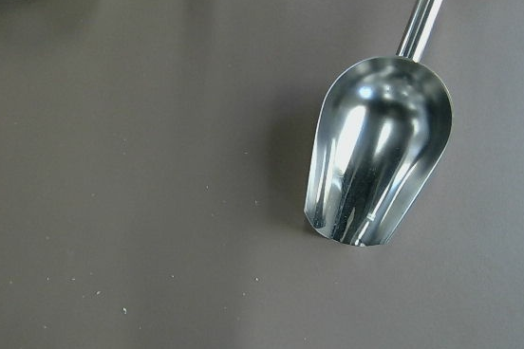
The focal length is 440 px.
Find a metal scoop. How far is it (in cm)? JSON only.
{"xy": [385, 116], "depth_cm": 34.0}
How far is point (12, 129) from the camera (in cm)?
38.2
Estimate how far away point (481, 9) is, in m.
0.365
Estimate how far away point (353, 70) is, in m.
0.325
